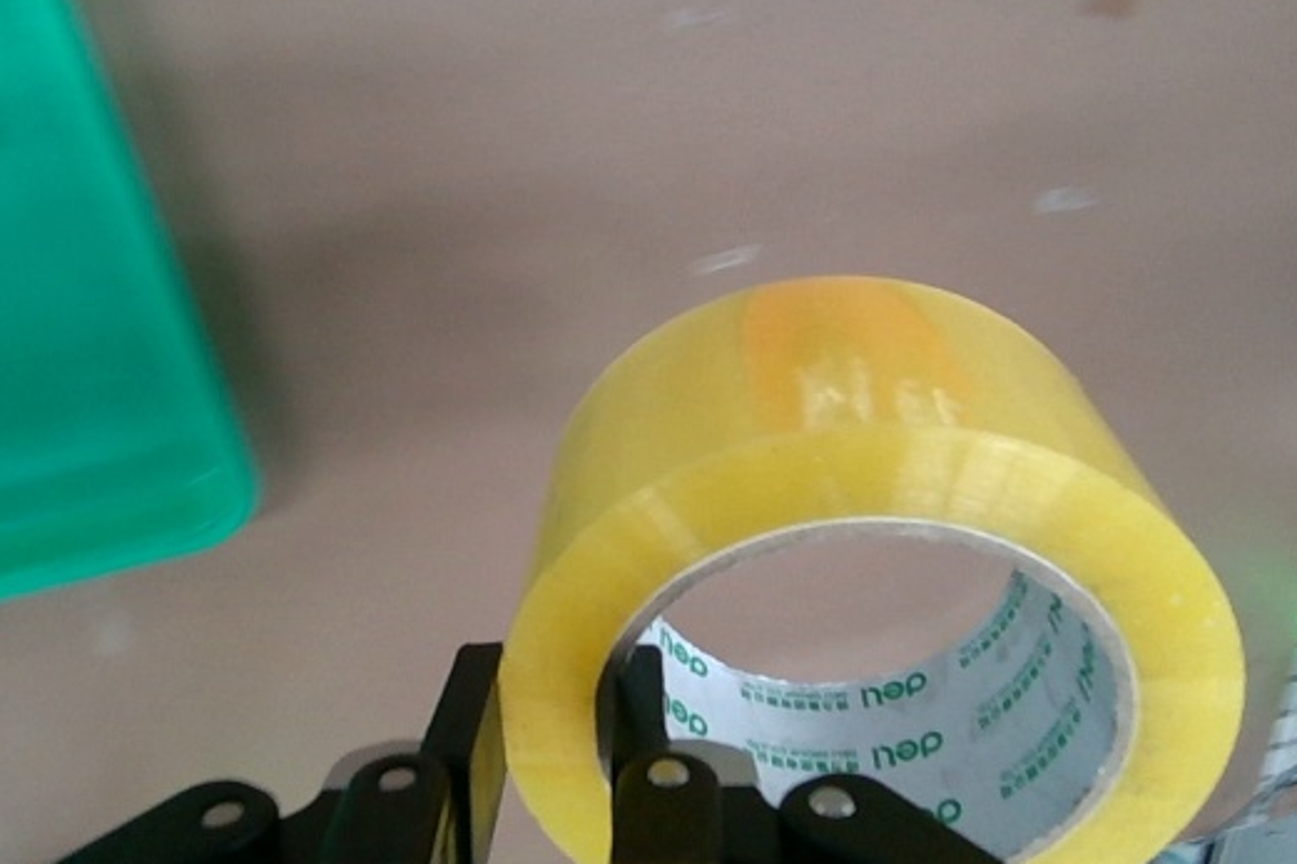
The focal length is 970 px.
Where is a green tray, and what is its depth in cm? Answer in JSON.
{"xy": [28, 429], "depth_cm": 47.8}
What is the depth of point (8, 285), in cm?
44.7
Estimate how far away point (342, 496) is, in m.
0.53
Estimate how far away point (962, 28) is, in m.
0.50
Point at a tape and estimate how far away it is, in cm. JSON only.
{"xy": [792, 412], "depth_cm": 12.2}
